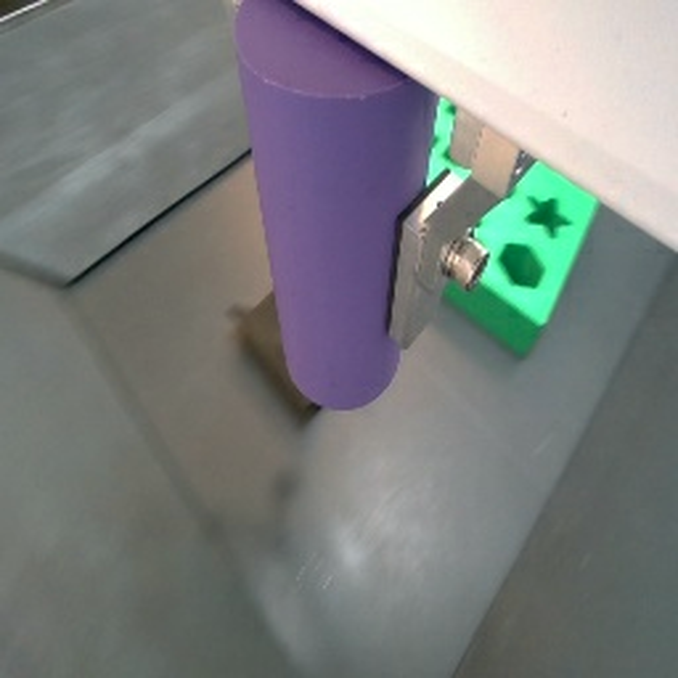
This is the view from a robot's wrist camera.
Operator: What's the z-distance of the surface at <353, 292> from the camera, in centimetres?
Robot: 12.1 cm
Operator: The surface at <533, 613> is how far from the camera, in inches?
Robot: 12.8 in
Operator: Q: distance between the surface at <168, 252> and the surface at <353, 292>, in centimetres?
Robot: 44.8 cm
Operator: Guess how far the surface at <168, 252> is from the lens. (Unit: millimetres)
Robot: 511 mm
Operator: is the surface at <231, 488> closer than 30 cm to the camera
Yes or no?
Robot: No
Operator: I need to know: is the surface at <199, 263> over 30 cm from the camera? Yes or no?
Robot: Yes
